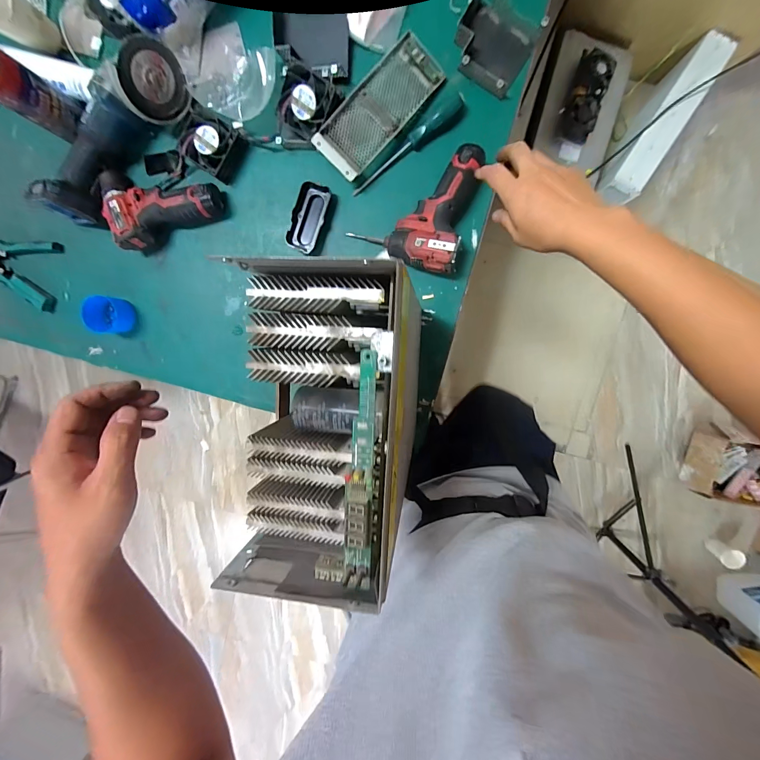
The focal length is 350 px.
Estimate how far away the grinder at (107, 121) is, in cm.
56.0
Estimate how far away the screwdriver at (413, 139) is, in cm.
56.2
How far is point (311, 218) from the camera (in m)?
0.580
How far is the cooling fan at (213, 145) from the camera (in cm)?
57.7
